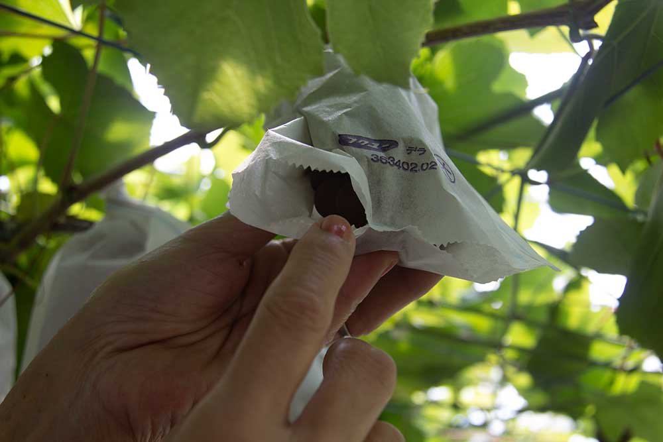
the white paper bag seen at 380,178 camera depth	29 centimeters
